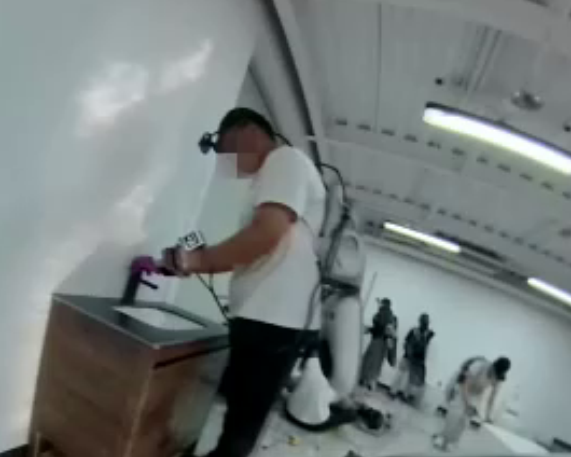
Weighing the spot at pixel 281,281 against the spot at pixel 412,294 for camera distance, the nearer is the spot at pixel 281,281.
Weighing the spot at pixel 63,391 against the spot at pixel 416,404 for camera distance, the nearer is the spot at pixel 63,391.
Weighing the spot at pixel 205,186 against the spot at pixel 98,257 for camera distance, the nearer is the spot at pixel 98,257.
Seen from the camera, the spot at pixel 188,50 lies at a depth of 134 centimetres.
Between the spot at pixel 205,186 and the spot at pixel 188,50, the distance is 65 centimetres.
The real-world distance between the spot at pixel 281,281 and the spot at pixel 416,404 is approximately 341 centimetres.
